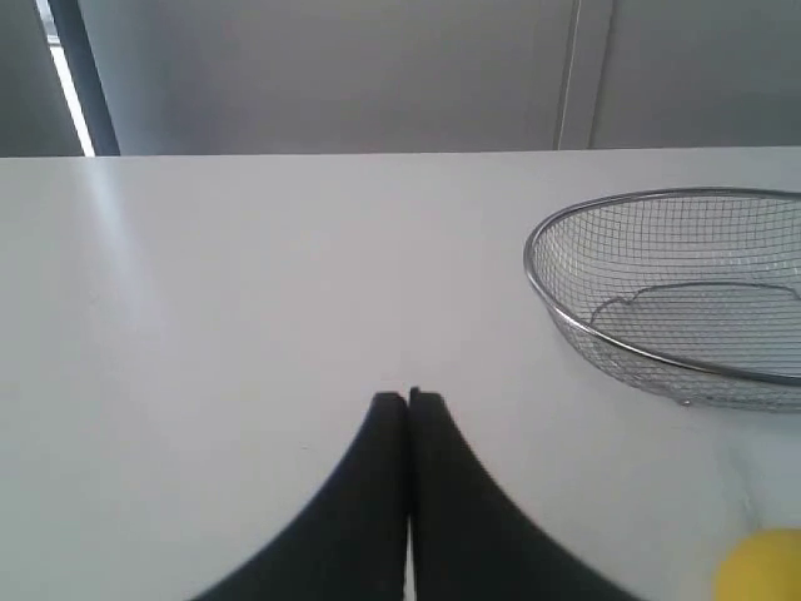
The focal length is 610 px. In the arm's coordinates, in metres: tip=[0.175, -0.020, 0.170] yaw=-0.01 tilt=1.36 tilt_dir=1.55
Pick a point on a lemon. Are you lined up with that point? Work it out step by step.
Lemon: pixel (764, 565)
Spot straight below the gripper: below the image
Error right in the image: about 0.139 m
Error up in the image: about 0.053 m
Image right, in the arm's axes = (cos(yaw), sin(yaw)) = (cos(-0.01), sin(-0.01)) = (1.000, -0.010)
Image up, in the arm's axes = (-sin(yaw), cos(yaw)) = (0.010, 1.000)
Move = error right * image right + error up * image up = 0.139 * (1.000, -0.010) + 0.053 * (0.010, 1.000) = (0.140, 0.052) m
Goal = tip + move = (0.175, -0.020) + (0.140, 0.052) = (0.315, 0.032) m
Distance to move = sqrt(0.140^2 + 0.052^2) = 0.149 m
Lined up (within 0.02 m)? 0.149 >= 0.02, so no
